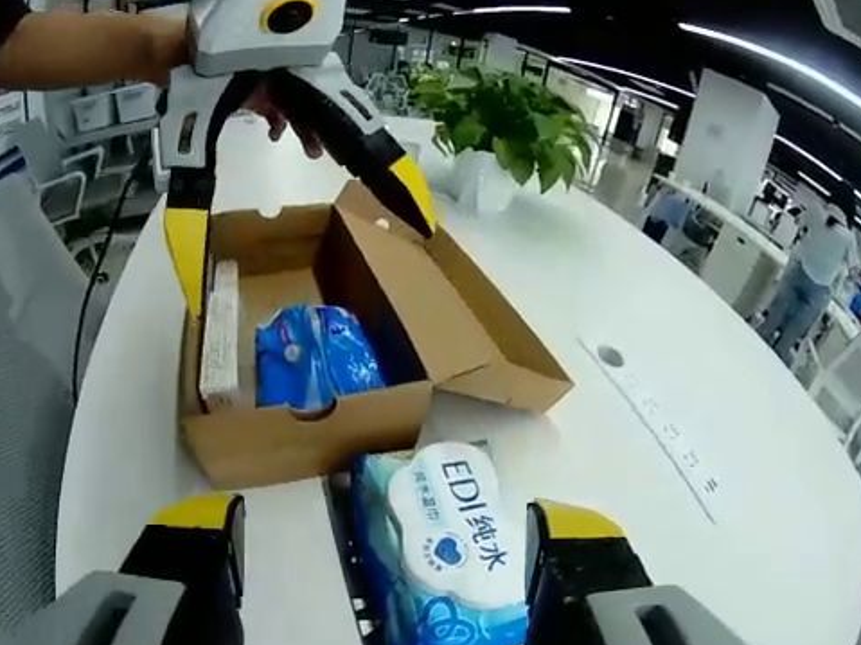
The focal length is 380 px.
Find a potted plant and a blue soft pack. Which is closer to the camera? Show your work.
Potted plant: at (505, 128), depth ≈ 59.0 cm
Blue soft pack: at (315, 349), depth ≈ 28.9 cm
Comparison: 28.9 < 59.0
Closer: blue soft pack
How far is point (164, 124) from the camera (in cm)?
14.3
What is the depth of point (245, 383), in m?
0.321
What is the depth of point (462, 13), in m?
4.884
